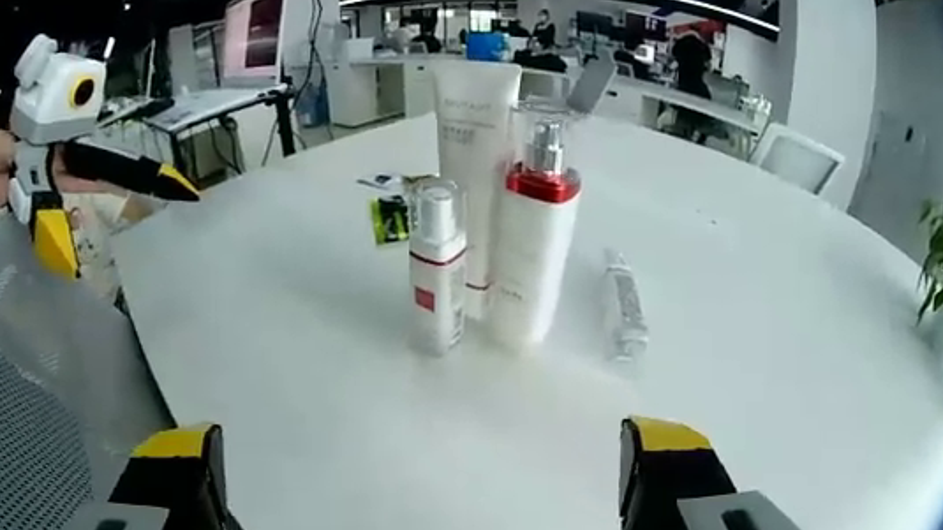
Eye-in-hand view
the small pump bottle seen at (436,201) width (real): 3.2 cm
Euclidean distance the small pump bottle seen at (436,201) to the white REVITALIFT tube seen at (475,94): 7.2 cm
